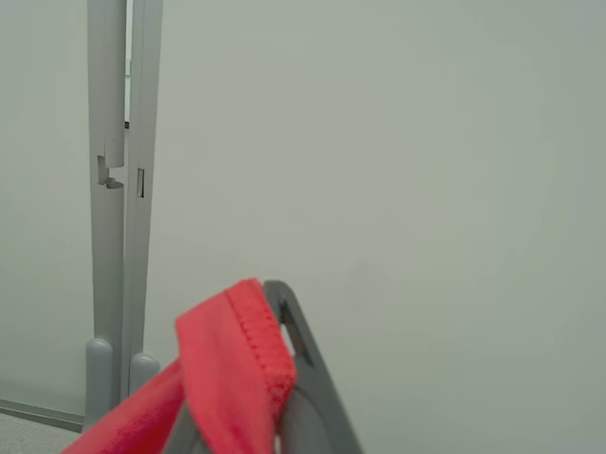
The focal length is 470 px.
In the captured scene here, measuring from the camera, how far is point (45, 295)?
23.95 inches

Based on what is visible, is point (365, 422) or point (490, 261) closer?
point (490, 261)

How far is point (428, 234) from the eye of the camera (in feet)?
1.766

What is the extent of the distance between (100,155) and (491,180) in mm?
432

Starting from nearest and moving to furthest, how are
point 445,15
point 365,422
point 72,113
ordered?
point 445,15, point 72,113, point 365,422

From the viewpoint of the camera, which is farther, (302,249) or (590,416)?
(590,416)

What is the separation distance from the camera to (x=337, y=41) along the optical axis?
47.4 centimetres

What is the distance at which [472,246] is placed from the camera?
0.541 m

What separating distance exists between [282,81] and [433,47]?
0.477 ft

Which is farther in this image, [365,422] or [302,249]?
[365,422]

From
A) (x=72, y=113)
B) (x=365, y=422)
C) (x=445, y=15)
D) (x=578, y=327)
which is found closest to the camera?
(x=445, y=15)

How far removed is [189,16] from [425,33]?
0.748ft

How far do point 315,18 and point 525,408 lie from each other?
0.529 metres

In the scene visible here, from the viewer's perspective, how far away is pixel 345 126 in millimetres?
501

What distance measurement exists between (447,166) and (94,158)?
0.394 meters

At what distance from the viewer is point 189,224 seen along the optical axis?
1.798ft

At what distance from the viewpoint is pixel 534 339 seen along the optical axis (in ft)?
1.896

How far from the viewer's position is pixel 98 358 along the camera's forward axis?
24.73 inches

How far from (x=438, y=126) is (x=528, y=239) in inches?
6.33

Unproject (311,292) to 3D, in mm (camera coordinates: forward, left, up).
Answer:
(569, -10, -80)

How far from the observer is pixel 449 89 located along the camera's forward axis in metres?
0.485

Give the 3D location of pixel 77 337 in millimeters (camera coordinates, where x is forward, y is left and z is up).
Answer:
(630, 321, -158)

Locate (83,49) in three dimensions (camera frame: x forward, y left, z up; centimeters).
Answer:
(49.6, 23.7, 19.3)
